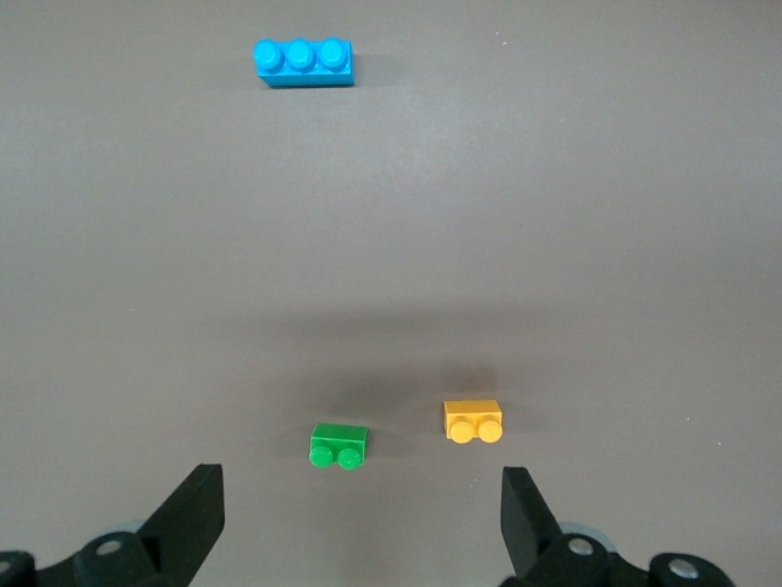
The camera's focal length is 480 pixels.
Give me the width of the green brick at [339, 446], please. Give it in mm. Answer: Roughly 62 mm.
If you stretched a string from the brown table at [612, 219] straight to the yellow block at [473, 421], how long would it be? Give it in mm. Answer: Roughly 274 mm.
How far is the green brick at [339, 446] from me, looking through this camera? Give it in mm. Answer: Roughly 534 mm.
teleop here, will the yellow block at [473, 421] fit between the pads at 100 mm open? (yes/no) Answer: Yes.
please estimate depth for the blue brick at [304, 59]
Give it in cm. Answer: Roughly 45.4 cm.
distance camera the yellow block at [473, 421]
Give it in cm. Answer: Roughly 52.9 cm.
